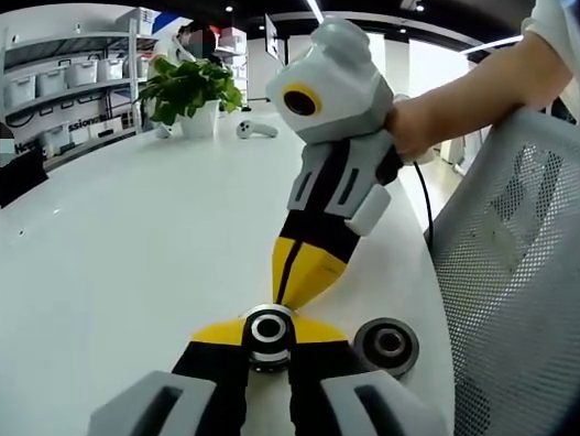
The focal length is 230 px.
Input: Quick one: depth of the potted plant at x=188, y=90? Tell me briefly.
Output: From where the picture was taken, the potted plant at x=188, y=90 is about 61.0 centimetres away.
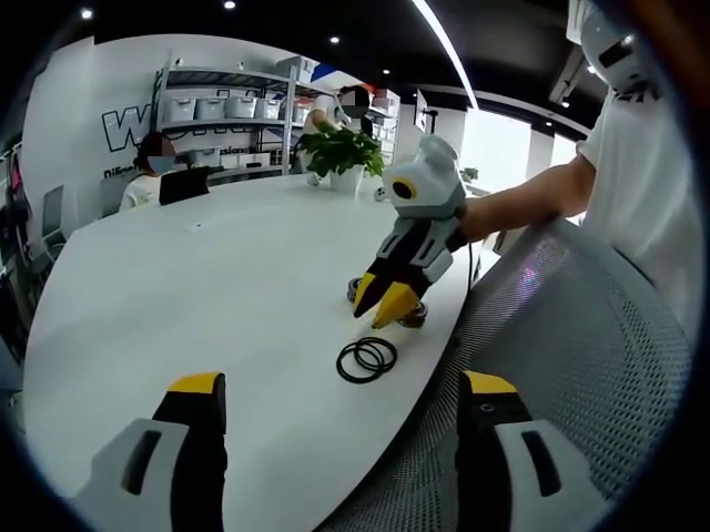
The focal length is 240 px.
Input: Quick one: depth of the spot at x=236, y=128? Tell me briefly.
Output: From where the picture was taken, the spot at x=236, y=128 is about 227.2 centimetres away.
